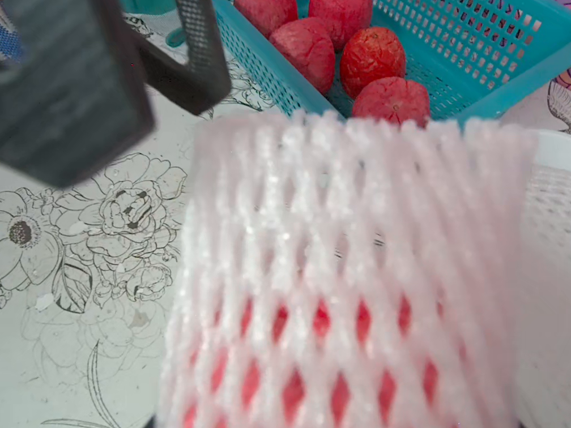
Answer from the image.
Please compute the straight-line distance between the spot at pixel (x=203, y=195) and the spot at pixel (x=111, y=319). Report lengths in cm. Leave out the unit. 26.1
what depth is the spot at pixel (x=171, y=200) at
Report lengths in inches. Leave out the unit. 13.6
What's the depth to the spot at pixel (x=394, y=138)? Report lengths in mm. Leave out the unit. 61
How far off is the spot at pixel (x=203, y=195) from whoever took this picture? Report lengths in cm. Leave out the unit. 6.7
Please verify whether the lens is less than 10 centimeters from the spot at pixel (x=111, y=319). Nope
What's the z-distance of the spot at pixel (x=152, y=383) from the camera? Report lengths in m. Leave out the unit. 0.270
